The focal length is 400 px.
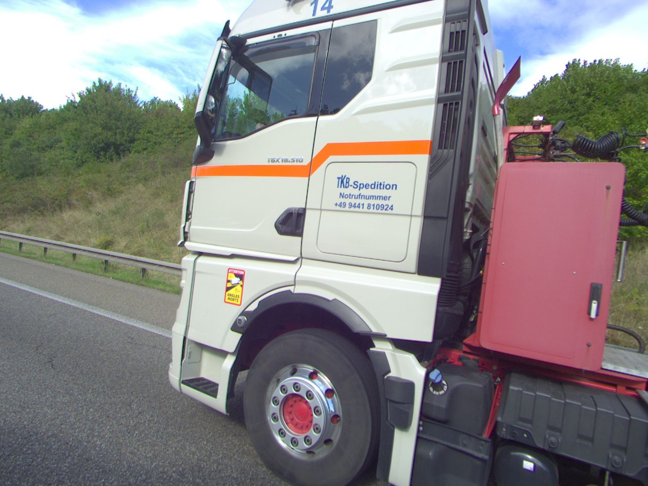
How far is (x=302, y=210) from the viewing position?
2.66 metres

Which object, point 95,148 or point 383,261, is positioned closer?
point 383,261

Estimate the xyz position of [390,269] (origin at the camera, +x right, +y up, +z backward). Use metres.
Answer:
(0.39, -0.15, -2.38)

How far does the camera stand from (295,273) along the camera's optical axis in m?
2.65

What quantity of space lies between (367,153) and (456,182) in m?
0.57

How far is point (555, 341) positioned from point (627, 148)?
4.33 ft

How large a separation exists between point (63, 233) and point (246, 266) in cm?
2234

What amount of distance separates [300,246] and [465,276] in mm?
1047

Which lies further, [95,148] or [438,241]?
[95,148]

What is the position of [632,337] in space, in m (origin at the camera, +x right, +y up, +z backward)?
(1.55, -0.46, -2.05)

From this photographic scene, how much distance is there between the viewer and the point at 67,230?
21151 mm

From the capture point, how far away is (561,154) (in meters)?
3.00

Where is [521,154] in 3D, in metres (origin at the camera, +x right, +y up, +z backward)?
(1.34, 0.58, -2.78)

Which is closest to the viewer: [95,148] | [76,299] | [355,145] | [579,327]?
[579,327]

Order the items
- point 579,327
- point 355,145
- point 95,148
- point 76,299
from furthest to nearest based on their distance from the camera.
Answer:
point 95,148 > point 76,299 > point 355,145 > point 579,327

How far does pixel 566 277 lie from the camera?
2200 mm

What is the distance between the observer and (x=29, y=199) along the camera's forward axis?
2431 cm

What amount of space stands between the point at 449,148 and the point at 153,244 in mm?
17288

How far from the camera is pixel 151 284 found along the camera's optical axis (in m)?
12.0

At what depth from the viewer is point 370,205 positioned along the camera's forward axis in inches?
96.4

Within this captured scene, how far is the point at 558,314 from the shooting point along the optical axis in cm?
221

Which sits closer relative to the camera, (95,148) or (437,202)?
(437,202)

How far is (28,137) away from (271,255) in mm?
54813
